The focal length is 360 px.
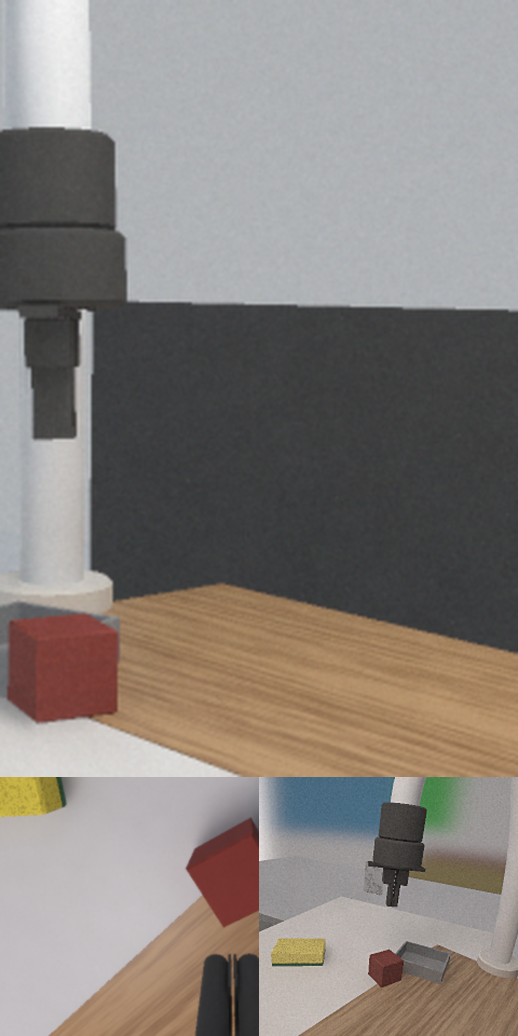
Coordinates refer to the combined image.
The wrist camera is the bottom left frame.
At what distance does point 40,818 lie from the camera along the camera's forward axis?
28.6 centimetres

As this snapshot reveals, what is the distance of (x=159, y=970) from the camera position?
0.315 m

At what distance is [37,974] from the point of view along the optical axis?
13.87 inches

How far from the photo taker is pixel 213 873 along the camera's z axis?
21.4 cm

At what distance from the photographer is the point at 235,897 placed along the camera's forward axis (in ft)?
0.710
